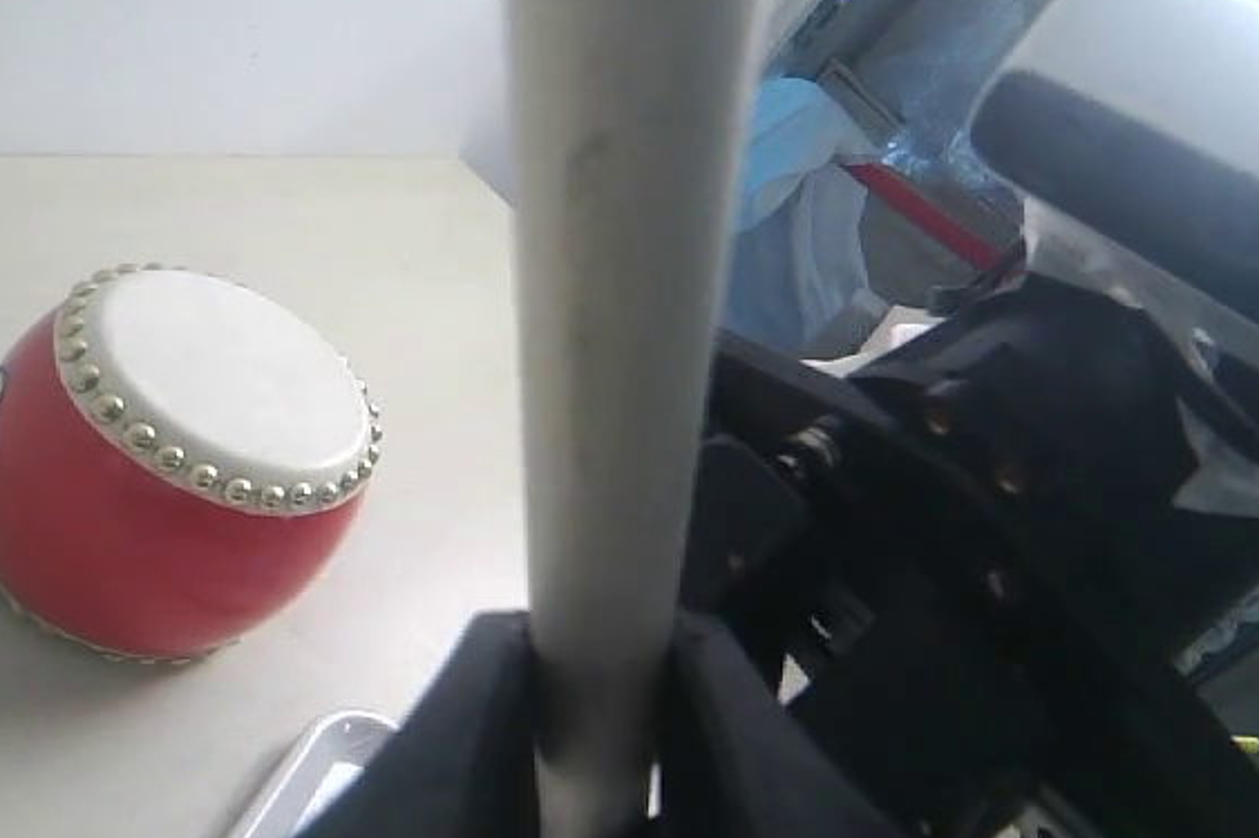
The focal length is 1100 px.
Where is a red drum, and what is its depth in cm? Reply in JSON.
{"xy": [157, 519], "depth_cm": 36.2}
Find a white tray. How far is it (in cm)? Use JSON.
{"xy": [291, 796], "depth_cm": 41.2}
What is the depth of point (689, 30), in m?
0.061
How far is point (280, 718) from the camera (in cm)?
43.9
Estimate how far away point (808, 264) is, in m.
2.162
